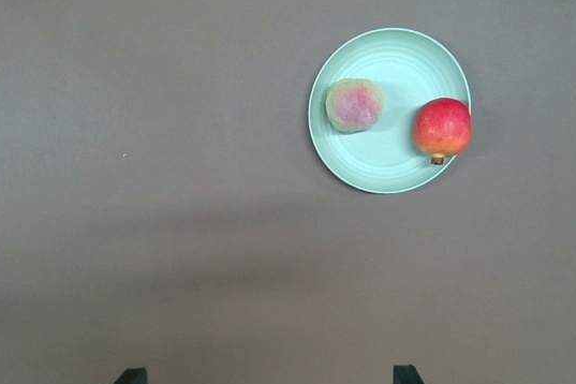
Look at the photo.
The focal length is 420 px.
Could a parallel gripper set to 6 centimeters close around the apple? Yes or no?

No

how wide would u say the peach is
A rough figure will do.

It's about 7 centimeters across.

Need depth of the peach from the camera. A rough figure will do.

I'd estimate 54 centimeters.

